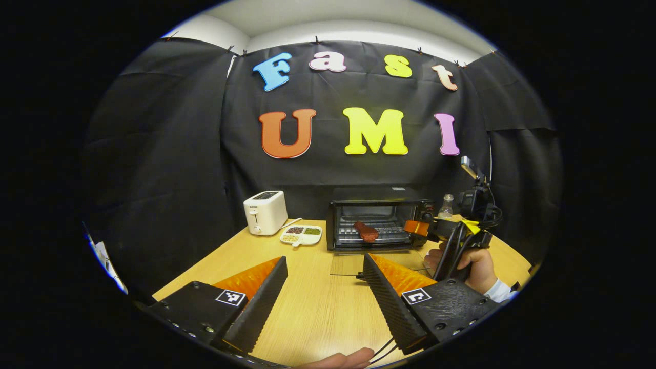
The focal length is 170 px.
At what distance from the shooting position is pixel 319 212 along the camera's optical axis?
82.9 cm

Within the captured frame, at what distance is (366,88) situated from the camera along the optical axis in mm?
727

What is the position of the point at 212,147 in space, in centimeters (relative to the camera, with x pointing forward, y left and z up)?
(66.9, 57.7, 22.9)

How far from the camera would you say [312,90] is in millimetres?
735

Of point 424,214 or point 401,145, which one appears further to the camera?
point 401,145

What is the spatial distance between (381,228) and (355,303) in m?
0.33

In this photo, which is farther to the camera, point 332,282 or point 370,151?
point 370,151

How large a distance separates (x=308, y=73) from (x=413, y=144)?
0.74 metres

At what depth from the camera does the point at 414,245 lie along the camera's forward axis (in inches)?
17.59

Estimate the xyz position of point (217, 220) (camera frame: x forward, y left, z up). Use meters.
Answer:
(0.715, 0.578, -0.197)

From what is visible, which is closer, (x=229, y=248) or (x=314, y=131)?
(x=229, y=248)

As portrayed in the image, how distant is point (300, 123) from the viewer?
30.09 inches

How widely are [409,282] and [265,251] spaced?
50.7 cm

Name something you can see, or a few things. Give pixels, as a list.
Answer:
- open oven (376, 224)

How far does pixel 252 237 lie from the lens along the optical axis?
57.2 cm

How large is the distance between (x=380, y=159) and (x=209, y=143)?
87.2cm

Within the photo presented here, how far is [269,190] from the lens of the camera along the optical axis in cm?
81.7

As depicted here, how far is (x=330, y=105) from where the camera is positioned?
0.75 m
